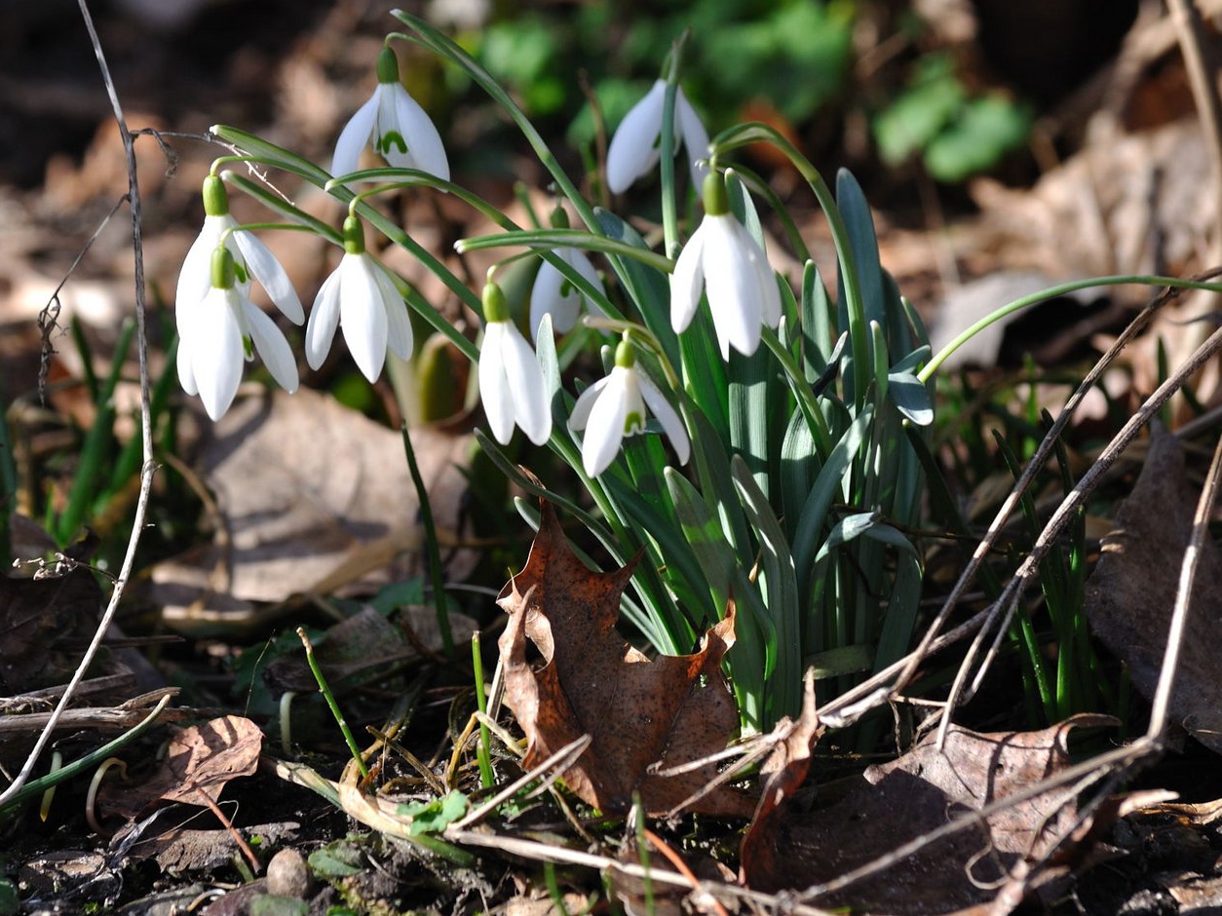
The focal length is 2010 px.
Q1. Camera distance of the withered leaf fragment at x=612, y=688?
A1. Its depth is about 407 millimetres.

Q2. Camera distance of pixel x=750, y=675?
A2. Its depth is about 416 millimetres.

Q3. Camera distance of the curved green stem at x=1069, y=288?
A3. Its depth is about 384 millimetres.

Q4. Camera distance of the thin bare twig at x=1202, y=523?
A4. Its depth is about 394 millimetres.

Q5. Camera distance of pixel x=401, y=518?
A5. Its depth is about 553 millimetres.

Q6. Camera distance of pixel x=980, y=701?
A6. Its depth is about 456 millimetres.

